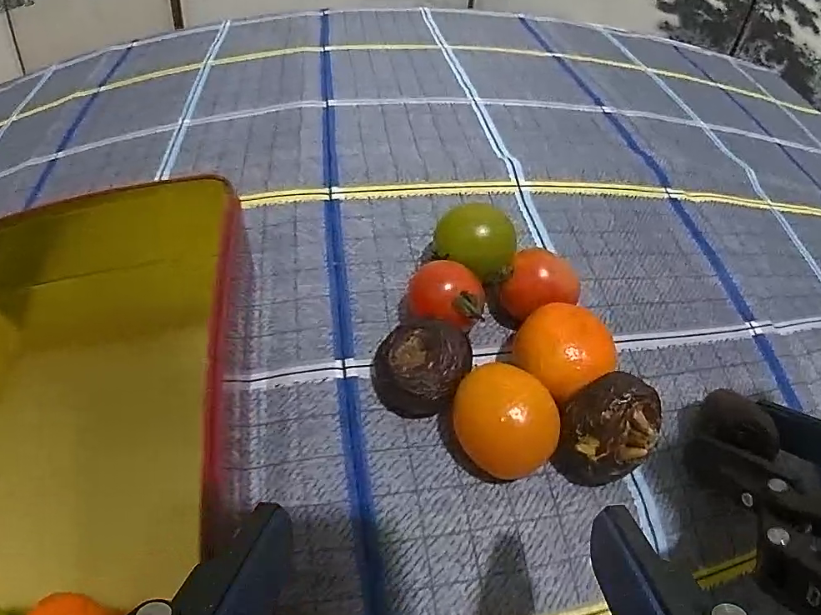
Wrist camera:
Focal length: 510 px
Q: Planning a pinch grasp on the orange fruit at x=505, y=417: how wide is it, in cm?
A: 3.9 cm
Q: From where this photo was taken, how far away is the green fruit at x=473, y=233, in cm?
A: 20.5 cm
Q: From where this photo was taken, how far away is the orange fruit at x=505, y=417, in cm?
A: 16.2 cm
